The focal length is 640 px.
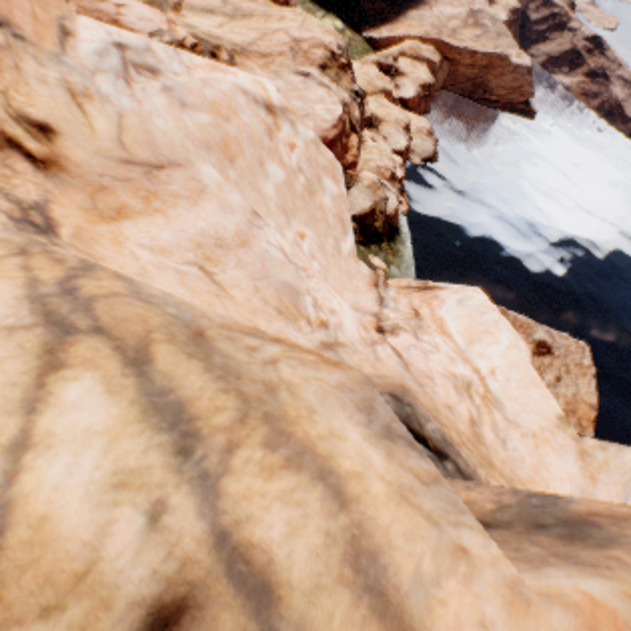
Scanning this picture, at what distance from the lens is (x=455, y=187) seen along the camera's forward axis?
199 ft

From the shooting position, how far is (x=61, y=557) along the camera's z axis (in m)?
4.21

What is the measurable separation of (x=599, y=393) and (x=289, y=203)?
40.9 m

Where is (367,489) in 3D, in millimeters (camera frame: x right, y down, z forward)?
(422, 1240, 5058)

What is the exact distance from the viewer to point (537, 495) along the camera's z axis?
24.4 ft

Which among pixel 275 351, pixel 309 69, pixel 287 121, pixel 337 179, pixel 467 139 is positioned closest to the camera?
pixel 275 351

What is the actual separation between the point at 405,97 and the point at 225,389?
65324 mm

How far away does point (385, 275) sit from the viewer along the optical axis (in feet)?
148

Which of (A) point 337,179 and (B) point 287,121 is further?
(A) point 337,179

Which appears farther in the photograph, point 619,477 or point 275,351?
point 619,477

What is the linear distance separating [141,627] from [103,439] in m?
1.35

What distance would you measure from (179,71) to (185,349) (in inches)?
358

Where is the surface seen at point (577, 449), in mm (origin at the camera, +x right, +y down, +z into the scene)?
(5354, 2612, 13107)

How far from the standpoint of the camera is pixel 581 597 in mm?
4800

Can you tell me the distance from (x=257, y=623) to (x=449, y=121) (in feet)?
241

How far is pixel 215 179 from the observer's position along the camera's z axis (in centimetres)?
1171

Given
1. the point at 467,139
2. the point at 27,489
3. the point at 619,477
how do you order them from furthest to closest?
the point at 467,139, the point at 619,477, the point at 27,489

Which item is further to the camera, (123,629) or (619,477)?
(619,477)

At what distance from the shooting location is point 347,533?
15.5 feet

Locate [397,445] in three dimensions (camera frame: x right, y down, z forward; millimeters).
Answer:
(746, 1071, 5789)

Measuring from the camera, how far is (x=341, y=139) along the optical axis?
45.3 m

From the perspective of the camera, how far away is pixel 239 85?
580 inches

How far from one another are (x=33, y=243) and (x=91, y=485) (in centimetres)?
297
